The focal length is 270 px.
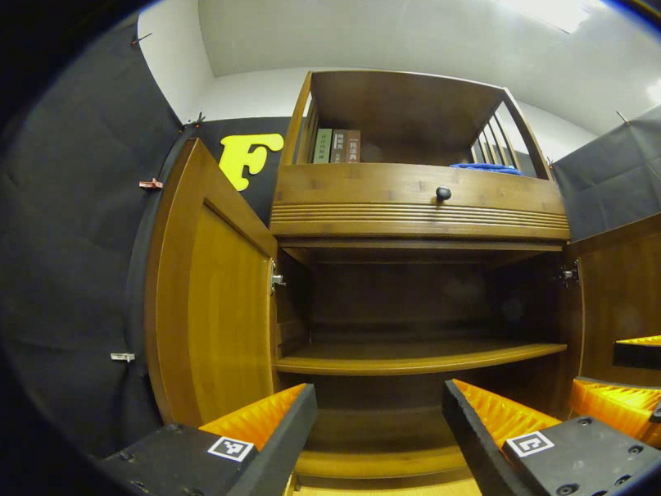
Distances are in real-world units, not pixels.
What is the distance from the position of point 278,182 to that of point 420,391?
2.489ft

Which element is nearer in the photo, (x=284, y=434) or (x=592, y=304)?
(x=284, y=434)

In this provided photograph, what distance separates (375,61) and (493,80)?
3.044 feet

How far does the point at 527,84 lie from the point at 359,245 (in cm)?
224.2

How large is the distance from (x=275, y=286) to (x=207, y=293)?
7.91 inches

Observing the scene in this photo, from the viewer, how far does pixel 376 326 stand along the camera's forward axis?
2.291ft

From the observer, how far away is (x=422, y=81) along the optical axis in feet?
1.96

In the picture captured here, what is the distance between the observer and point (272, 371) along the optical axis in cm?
35.0

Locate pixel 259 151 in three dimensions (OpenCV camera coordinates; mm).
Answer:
(-313, -458, 1013)

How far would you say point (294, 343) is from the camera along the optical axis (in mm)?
510

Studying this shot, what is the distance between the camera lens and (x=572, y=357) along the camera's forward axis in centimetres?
28.5

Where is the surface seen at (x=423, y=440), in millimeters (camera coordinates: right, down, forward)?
(209, 553, 460)

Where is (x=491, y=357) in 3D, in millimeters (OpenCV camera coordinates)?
(261, 207, 341)

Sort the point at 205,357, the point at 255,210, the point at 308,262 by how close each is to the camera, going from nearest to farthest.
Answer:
the point at 205,357 → the point at 308,262 → the point at 255,210

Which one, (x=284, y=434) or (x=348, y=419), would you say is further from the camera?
(x=348, y=419)

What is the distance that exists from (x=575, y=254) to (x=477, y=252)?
0.670 feet

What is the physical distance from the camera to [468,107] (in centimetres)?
65.2

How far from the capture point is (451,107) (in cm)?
67.0

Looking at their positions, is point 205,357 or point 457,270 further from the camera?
point 457,270

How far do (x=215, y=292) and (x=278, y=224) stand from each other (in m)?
0.22

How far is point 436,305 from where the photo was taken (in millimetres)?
682

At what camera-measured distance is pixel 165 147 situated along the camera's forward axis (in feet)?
3.06

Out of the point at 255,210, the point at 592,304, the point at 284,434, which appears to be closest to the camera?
the point at 284,434
